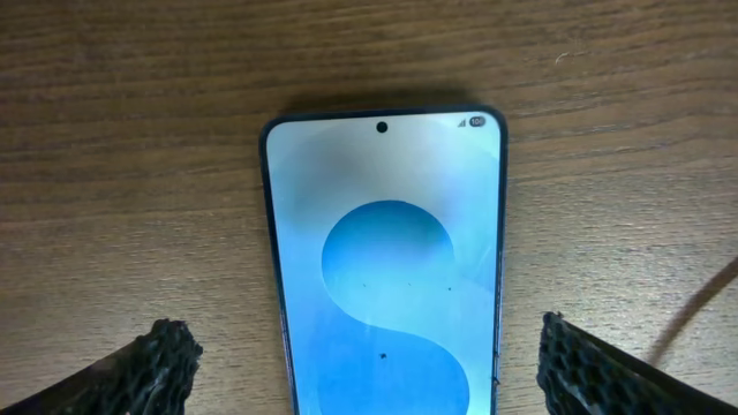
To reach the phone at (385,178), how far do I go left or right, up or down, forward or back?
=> Right 0.6 cm, up 2.9 cm, forward 3.8 cm
